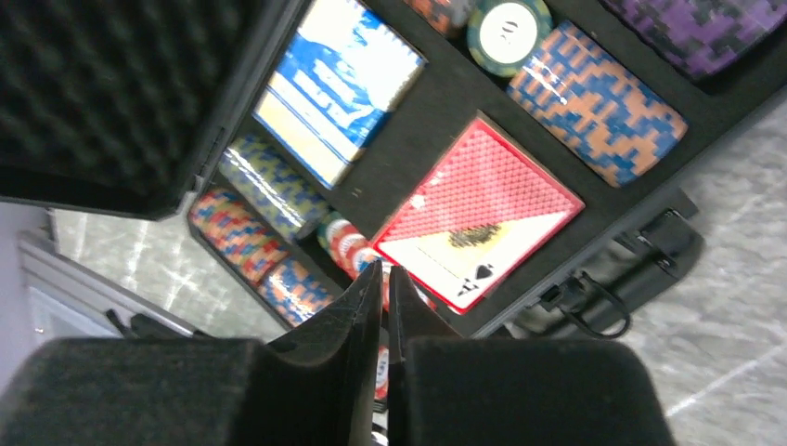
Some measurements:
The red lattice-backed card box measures 9.1 cm across.
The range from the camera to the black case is 24.0 cm.
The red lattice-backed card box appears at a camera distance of 20.3 cm.
